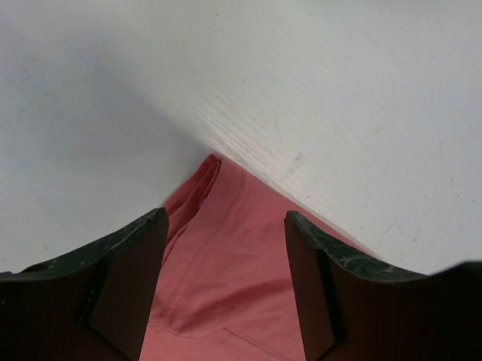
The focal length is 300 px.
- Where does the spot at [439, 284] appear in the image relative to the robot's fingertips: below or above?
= below
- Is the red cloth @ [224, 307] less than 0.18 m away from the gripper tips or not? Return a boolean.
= true
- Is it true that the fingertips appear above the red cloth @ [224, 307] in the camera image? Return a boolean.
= true
